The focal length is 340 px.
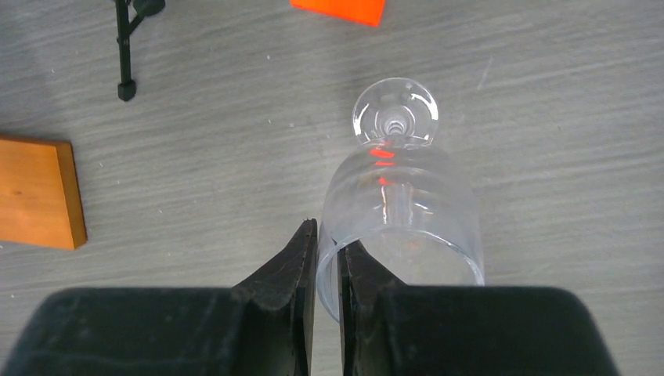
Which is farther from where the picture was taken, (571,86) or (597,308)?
(597,308)

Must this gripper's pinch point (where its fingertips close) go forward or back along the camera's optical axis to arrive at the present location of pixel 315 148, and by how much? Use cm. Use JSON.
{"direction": "forward", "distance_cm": 18.0}

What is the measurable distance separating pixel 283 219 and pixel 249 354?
330 mm

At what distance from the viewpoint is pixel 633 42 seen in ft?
0.898

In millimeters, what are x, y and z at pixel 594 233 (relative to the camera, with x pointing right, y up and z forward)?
(255, -43, 328)

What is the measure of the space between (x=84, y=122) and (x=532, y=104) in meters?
0.436

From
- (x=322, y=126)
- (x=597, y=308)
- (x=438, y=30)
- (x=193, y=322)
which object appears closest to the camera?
(x=193, y=322)

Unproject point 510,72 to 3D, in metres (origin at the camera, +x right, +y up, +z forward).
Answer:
(0.153, 0.101, 0.290)

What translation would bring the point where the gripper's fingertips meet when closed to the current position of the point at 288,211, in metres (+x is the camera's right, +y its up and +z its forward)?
(-0.044, -0.006, 0.205)

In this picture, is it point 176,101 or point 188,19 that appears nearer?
point 188,19

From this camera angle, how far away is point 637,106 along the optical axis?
288 millimetres

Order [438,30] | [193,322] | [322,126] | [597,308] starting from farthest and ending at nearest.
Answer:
[597,308], [322,126], [438,30], [193,322]

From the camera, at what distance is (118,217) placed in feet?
1.242

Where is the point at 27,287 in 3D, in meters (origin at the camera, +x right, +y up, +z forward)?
(-0.390, -0.126, 0.427)

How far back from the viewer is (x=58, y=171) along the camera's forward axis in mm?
345

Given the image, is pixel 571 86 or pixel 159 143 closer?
pixel 571 86

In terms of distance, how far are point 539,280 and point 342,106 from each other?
270 millimetres

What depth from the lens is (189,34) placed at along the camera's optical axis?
0.307 metres

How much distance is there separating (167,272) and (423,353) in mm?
427

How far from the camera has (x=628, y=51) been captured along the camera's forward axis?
276 mm

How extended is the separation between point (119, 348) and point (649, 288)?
468 mm

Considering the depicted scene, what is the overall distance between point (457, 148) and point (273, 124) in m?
0.176

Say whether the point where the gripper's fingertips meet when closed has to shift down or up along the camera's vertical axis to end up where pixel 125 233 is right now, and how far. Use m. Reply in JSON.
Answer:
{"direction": "down", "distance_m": 0.034}

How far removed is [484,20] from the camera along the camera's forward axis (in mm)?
279

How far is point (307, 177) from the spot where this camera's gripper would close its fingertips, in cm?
19.4

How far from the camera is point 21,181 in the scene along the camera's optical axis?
13.91 inches

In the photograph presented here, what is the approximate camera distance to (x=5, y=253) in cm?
41.3
